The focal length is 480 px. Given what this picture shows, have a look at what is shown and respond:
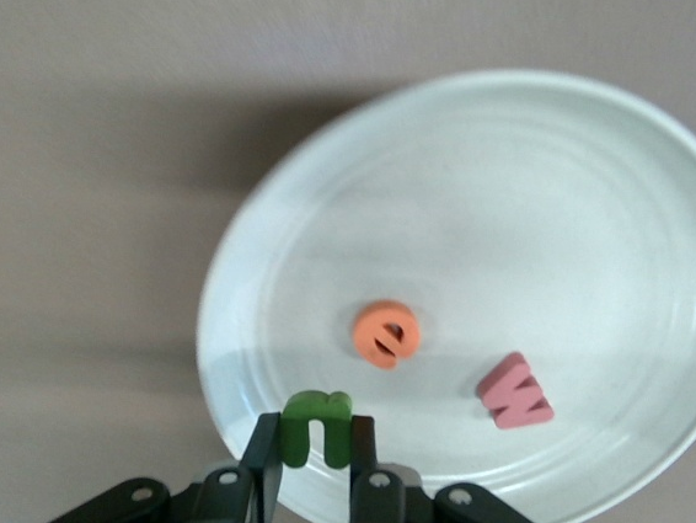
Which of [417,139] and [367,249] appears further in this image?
[367,249]

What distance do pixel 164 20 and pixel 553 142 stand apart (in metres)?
0.13

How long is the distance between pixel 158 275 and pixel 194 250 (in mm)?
18

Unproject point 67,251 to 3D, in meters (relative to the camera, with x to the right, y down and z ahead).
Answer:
(-0.106, -0.004, 0.179)

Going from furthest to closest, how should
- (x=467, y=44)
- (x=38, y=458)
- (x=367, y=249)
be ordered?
(x=38, y=458), (x=367, y=249), (x=467, y=44)

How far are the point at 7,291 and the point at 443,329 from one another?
172mm

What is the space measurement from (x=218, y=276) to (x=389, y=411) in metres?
0.10

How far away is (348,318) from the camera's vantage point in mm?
186

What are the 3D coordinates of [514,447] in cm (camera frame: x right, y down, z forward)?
(7.5, 8.4, 21.1)

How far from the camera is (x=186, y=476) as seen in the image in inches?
8.71

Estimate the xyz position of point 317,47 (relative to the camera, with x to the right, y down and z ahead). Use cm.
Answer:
(-1.0, -6.9, 15.4)

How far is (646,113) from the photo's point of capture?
0.14 m

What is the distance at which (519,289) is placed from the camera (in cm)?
18.4

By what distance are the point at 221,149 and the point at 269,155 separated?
0.02 m

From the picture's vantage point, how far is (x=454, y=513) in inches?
4.01

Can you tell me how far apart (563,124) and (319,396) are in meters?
0.12

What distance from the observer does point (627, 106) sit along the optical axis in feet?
0.45

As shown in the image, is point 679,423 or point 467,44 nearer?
point 467,44

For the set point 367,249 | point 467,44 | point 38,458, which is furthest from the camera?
point 38,458

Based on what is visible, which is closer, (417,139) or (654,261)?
(417,139)

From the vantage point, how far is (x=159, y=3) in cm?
14.8

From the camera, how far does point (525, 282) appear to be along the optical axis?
0.600ft

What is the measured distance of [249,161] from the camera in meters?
0.17
